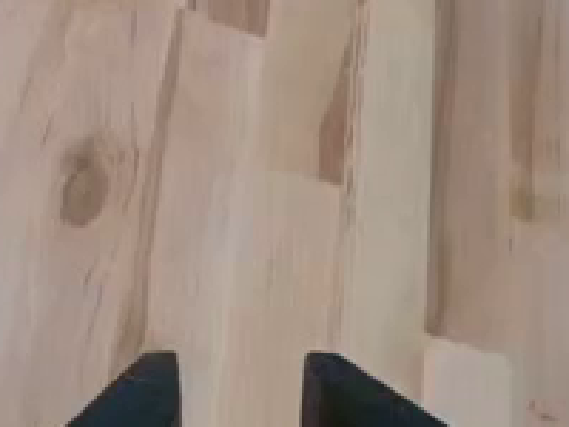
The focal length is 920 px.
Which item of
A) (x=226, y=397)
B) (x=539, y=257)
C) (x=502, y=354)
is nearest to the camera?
(x=226, y=397)

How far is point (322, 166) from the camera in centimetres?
41.2

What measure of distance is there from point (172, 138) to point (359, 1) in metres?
0.133

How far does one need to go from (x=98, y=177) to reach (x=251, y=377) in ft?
0.325

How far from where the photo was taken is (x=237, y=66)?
1.353 ft

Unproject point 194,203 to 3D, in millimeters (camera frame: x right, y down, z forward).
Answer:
(-38, -4, 376)

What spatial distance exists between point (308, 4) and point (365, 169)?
0.284 ft

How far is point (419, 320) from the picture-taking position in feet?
1.324

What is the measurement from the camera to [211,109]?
398 millimetres

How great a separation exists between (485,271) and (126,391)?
13.96 inches

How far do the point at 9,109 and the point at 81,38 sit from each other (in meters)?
0.048

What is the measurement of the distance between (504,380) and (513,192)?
0.095 m

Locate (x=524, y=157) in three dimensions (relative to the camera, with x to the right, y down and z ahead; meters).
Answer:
(0.115, -0.027, 0.468)

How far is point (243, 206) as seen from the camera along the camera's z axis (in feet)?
1.267

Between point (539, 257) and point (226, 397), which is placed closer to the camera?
point (226, 397)

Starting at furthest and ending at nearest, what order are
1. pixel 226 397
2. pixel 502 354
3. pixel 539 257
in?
pixel 539 257 → pixel 502 354 → pixel 226 397

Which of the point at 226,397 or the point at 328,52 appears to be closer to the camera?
the point at 226,397

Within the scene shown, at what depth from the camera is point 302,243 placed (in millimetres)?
392

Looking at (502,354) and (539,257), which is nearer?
(502,354)

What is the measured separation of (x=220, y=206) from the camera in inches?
15.01

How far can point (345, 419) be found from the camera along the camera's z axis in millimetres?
87

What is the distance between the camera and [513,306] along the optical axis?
429mm

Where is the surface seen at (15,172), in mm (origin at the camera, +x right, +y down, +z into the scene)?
(-104, -16, 347)
